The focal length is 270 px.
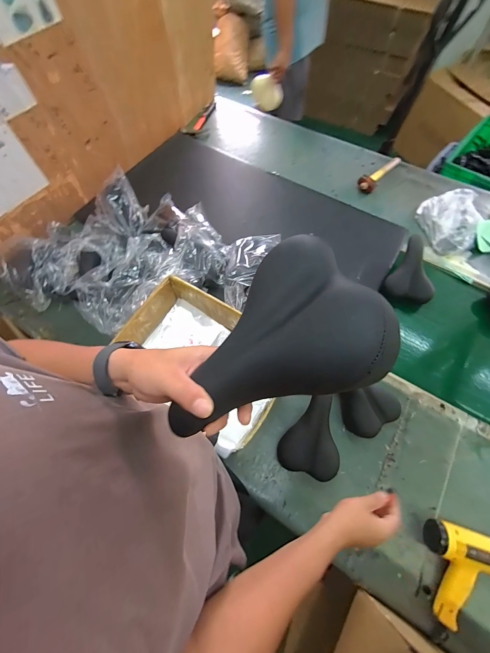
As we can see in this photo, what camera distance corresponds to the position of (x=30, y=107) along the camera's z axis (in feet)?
2.67

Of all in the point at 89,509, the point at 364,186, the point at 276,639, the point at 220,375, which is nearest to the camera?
the point at 89,509

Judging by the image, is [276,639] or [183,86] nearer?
[276,639]

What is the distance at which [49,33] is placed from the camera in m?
0.77

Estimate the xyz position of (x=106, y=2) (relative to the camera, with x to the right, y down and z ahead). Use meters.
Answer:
(-0.424, -0.989, 0.814)

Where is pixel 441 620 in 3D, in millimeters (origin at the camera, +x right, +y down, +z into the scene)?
(438, 655, 594)

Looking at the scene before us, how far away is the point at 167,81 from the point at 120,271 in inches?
36.23

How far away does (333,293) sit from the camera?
0.23 metres

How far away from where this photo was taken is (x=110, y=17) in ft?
2.78

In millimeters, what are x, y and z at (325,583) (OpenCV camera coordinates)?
(288, 920, 957)

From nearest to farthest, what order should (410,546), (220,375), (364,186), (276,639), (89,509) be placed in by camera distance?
(89,509) < (220,375) < (276,639) < (410,546) < (364,186)

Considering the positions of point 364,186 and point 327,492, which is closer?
point 327,492

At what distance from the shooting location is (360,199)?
120.5cm

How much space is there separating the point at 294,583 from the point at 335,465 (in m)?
0.34

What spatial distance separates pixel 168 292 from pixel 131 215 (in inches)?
15.56

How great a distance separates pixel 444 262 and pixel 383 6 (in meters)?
2.03

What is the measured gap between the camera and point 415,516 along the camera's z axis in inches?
27.48

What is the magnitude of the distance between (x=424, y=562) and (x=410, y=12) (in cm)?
295.8

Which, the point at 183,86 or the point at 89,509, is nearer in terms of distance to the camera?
the point at 89,509

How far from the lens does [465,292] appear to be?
1.02 m

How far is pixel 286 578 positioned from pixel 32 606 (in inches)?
14.43

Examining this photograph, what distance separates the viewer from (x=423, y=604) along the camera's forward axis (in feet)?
2.06

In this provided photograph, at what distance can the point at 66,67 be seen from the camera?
840 mm
